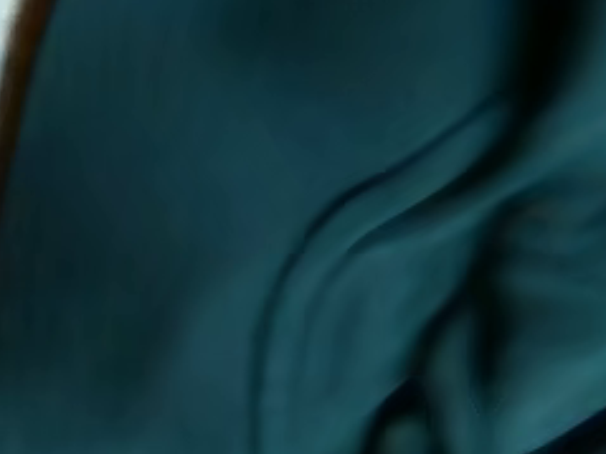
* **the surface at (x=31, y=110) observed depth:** 4 in
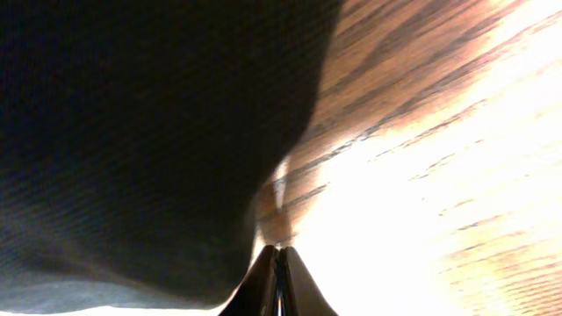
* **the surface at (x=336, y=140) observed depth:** 3 in
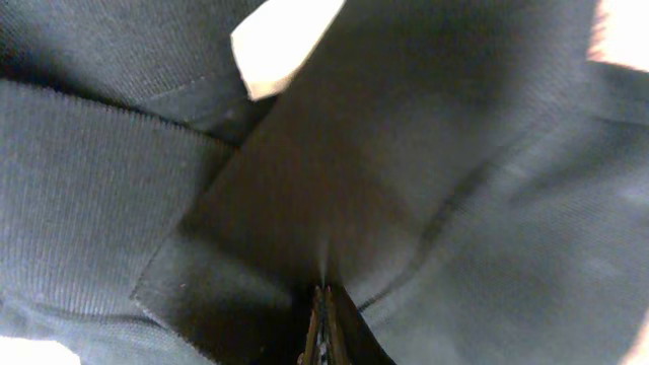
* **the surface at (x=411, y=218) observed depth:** 5 in
